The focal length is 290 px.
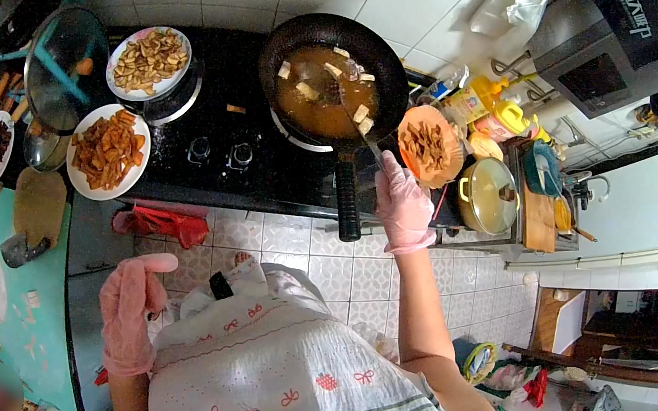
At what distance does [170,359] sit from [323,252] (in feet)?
4.248

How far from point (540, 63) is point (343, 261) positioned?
4.353 ft

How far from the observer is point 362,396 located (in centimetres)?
21.3

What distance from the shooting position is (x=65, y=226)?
50.2cm

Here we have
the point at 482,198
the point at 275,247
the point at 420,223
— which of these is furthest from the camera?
the point at 275,247

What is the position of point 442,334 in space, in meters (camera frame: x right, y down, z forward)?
(0.183, 0.202, 0.397)

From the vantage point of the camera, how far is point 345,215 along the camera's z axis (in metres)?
0.441

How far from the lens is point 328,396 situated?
20.8cm

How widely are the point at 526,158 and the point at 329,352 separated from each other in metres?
1.248

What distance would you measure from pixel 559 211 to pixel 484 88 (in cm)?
91.1

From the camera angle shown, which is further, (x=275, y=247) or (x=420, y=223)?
(x=275, y=247)

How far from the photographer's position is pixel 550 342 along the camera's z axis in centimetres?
206.5

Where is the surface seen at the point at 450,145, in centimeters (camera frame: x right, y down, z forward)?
(37.3, -18.1, 81.0)

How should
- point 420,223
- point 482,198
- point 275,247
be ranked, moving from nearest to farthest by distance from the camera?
point 420,223, point 482,198, point 275,247

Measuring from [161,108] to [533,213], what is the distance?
53.88 inches

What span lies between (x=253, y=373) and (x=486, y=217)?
0.880 metres

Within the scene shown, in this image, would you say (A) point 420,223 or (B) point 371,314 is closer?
(A) point 420,223

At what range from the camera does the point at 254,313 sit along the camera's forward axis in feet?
1.111

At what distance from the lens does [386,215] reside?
0.412 meters

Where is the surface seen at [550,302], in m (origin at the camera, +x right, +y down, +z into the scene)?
(2.347, 1.019, 2.221)

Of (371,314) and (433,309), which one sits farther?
(371,314)

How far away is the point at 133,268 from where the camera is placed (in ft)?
0.727

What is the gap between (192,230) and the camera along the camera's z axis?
1041mm
